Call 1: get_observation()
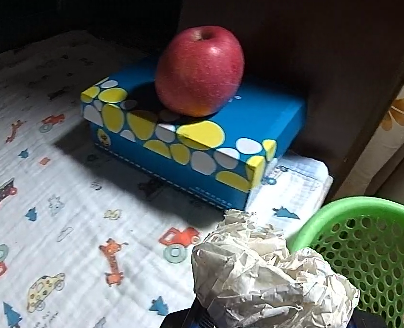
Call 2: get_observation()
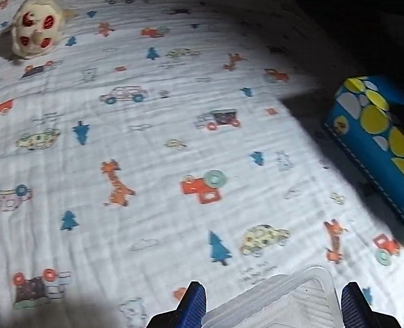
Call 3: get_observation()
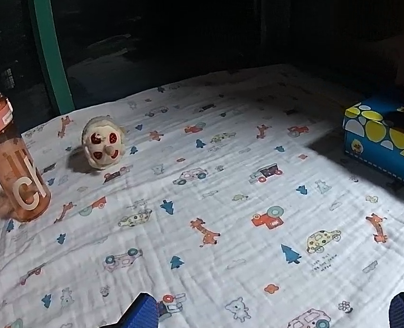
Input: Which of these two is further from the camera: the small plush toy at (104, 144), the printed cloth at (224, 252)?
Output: the small plush toy
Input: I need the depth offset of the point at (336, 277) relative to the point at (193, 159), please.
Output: -0.232 m
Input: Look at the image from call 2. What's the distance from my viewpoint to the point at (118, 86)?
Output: 0.345 m
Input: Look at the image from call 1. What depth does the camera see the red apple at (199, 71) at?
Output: 0.250 m
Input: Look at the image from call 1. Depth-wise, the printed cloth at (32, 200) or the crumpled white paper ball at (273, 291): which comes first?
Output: the crumpled white paper ball
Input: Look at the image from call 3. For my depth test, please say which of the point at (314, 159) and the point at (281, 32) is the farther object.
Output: the point at (281, 32)
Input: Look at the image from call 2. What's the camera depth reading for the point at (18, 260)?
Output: 0.208 m
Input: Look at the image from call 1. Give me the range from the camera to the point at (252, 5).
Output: 0.334 m
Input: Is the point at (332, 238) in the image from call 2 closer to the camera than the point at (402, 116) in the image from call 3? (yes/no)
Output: yes
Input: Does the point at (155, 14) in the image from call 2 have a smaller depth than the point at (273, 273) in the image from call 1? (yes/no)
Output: no
